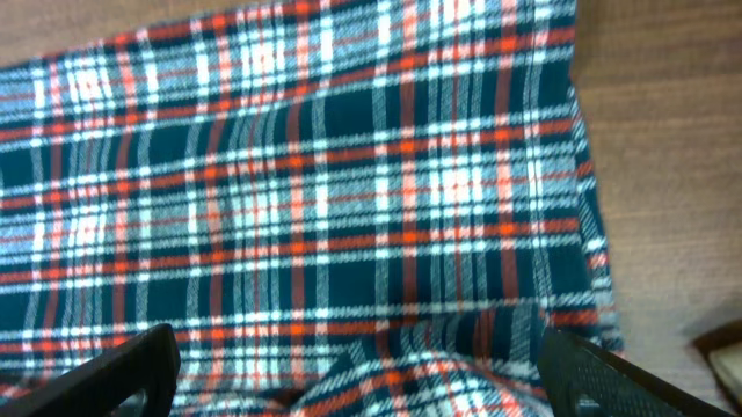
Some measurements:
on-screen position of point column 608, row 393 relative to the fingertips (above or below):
below
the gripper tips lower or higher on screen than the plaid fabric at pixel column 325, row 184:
lower
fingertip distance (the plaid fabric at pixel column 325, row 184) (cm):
8.9
